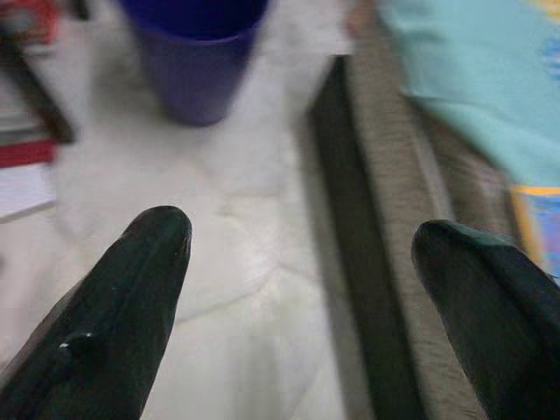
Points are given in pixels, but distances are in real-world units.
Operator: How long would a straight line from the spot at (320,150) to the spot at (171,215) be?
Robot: About 76.8 centimetres.
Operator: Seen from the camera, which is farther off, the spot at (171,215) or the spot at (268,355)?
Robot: The spot at (268,355).
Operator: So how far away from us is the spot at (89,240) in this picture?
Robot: About 70.8 centimetres.
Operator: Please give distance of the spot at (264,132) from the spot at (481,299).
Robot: About 83.0 centimetres.
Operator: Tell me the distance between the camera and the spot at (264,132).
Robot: About 86.9 centimetres.
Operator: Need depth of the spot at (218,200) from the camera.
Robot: About 78.9 centimetres.
